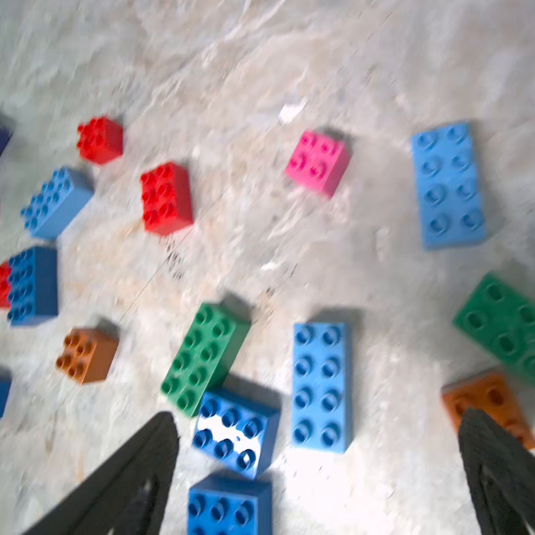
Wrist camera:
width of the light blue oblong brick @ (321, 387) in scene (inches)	1.3
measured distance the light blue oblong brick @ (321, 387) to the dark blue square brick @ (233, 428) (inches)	2.4
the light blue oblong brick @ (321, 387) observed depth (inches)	7.1
